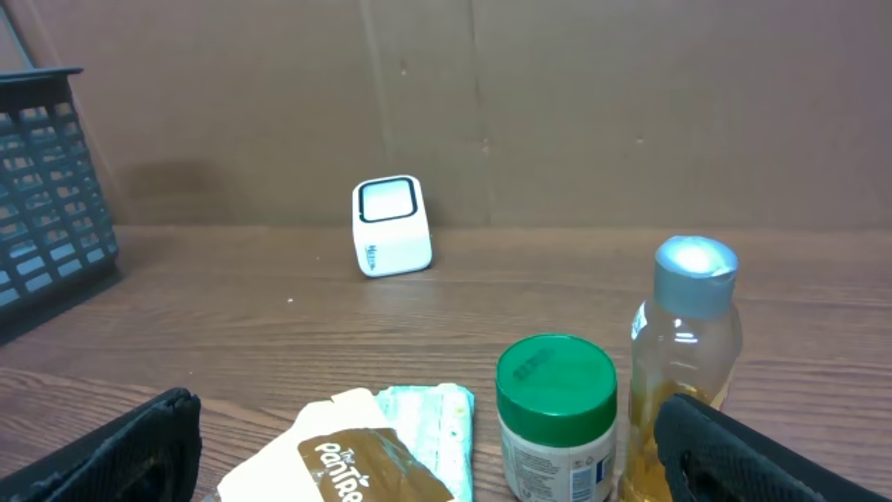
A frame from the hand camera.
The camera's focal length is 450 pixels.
For a two-finger grasp, how wide is the scanner at (388, 226)?
8.9 cm
Which is nearer in depth, the jar at (556, 417) or the scanner at (388, 226)?
The jar
